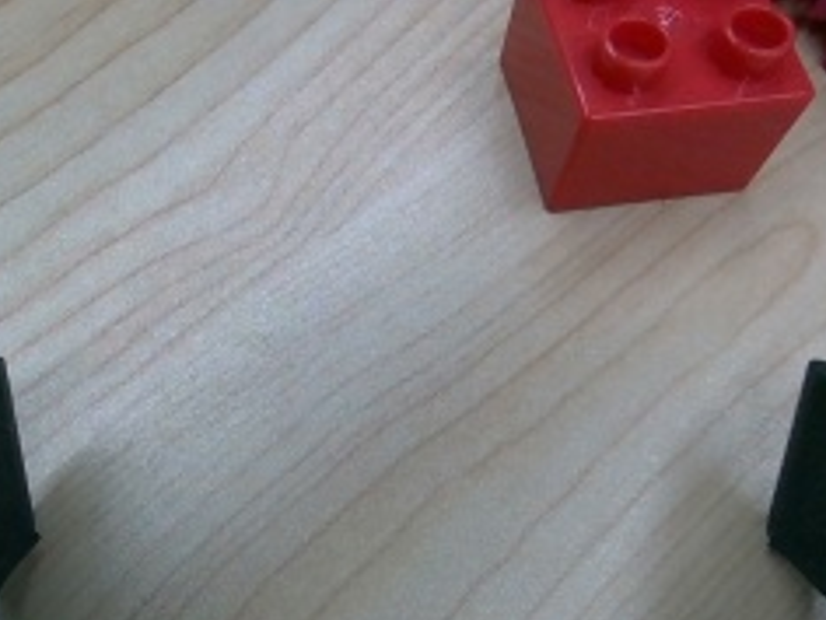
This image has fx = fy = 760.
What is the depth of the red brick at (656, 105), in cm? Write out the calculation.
Actual size ≈ 4.1 cm
Opposite edges: (512, 105), (810, 105)
Apparent size = 810 − 512 = 298 px
Distance = focal length × actual size ÷ apparent size = 760 × 4.1 ÷ 298 = 10.5 cm
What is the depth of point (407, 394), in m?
0.104
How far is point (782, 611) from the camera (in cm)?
9.4
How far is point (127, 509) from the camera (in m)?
0.097
